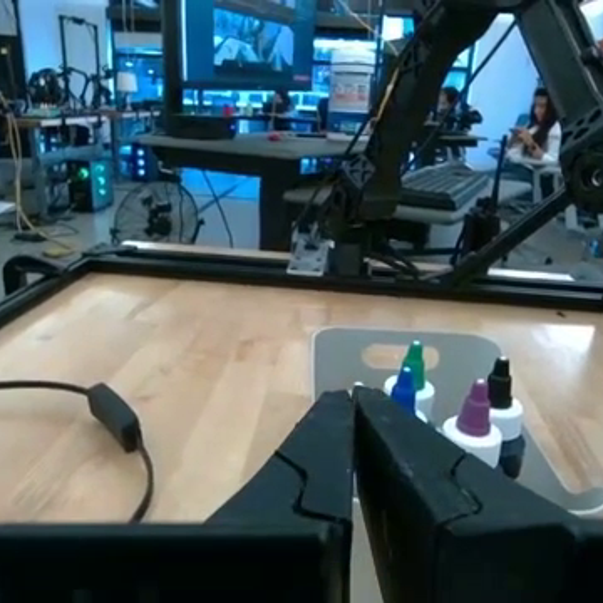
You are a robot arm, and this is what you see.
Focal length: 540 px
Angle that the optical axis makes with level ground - 22°
